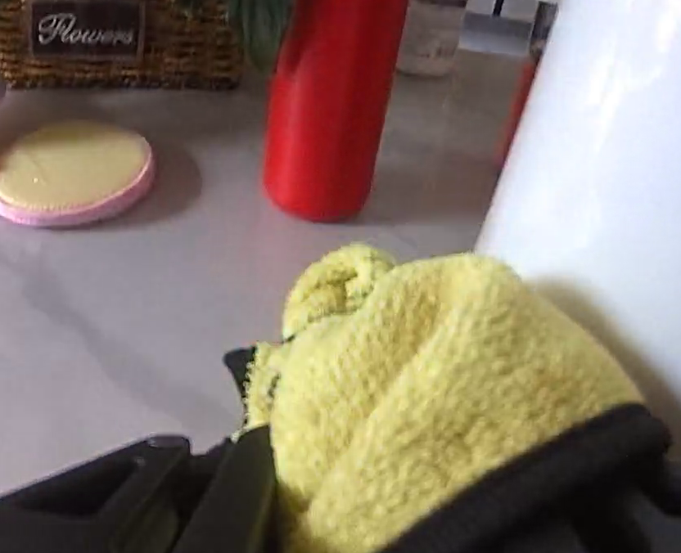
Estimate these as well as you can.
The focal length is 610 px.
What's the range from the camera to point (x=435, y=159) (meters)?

0.451 m

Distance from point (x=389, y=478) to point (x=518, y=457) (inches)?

0.7 in

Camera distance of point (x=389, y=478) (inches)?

3.0 in

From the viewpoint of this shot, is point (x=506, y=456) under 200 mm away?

yes

